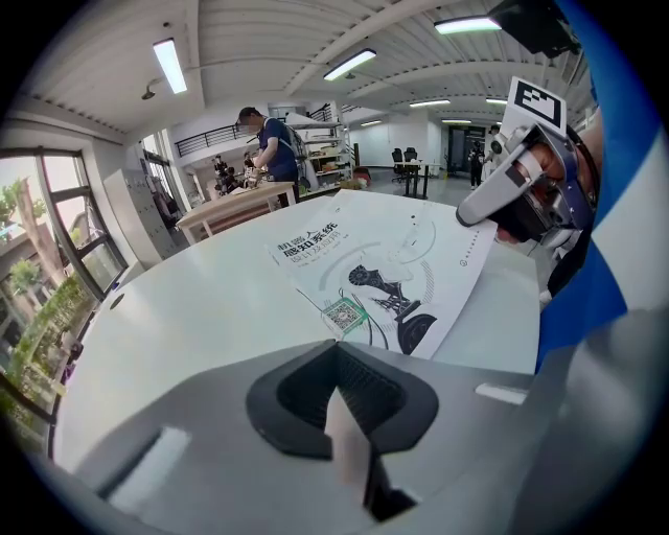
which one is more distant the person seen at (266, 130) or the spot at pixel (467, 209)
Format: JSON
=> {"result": "person seen at (266, 130)"}
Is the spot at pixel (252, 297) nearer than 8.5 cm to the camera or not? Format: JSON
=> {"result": false}
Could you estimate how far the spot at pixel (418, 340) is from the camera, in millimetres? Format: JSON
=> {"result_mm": 102}
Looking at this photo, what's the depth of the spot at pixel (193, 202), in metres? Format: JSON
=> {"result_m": 6.124}
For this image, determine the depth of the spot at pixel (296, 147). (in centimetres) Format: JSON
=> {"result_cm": 144.2}
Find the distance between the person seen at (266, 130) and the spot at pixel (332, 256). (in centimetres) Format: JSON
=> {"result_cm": 174.8}
